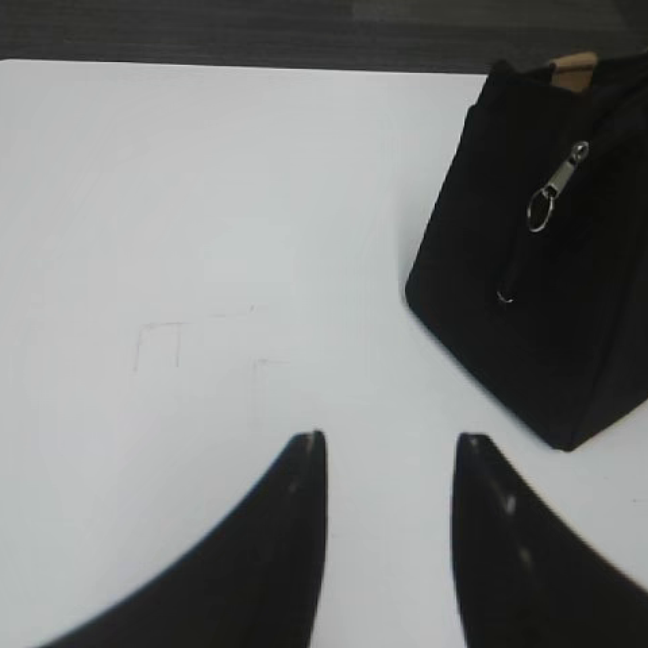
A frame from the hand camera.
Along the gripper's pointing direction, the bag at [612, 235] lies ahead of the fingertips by 7.8 inches.
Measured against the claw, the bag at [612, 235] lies right.
